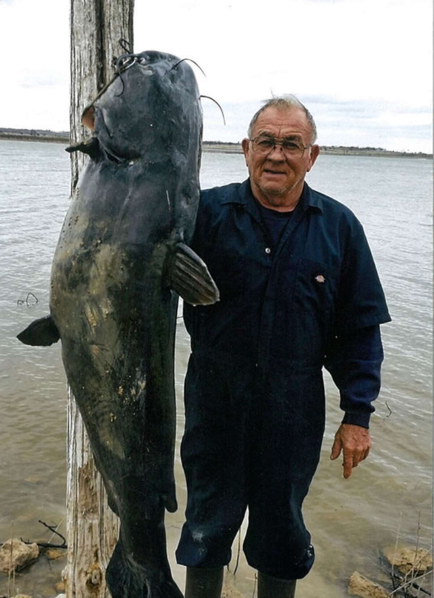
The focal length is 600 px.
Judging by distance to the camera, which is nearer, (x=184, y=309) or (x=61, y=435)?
(x=184, y=309)

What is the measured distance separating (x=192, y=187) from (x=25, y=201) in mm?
21336

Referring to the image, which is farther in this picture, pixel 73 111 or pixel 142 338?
pixel 73 111

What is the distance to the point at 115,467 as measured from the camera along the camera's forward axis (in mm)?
2281

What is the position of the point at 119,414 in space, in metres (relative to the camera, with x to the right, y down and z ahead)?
(-0.36, 0.43, 2.23)

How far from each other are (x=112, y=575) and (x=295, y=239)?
1.59 meters

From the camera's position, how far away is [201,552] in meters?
2.82

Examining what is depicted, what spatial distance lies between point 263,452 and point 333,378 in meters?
0.59

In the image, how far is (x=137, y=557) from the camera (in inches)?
91.9

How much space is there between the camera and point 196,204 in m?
2.30

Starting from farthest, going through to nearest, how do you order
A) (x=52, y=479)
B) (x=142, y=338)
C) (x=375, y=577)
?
1. (x=52, y=479)
2. (x=375, y=577)
3. (x=142, y=338)

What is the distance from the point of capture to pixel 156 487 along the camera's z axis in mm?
2297

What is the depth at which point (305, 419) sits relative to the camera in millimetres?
2771

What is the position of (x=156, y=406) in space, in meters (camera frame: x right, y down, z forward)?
(-0.23, 0.41, 2.29)

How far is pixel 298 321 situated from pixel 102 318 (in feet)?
3.05

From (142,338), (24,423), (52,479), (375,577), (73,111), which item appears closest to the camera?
(142,338)

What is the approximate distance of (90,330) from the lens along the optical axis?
2180 millimetres

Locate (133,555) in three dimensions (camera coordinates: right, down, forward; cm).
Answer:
(-32, 99, 234)

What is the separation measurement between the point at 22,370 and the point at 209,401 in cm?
568

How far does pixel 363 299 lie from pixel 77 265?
134 centimetres

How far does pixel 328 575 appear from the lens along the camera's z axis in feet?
14.6

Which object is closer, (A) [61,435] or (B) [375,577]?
(B) [375,577]

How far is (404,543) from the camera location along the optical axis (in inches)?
195
